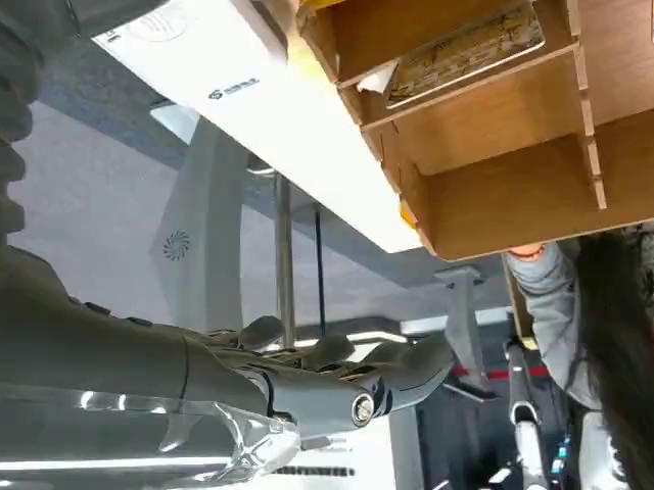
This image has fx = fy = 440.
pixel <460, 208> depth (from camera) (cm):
27.6
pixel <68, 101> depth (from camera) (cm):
144.0
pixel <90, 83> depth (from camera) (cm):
137.1
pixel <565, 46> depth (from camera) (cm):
17.4
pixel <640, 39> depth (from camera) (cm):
21.2
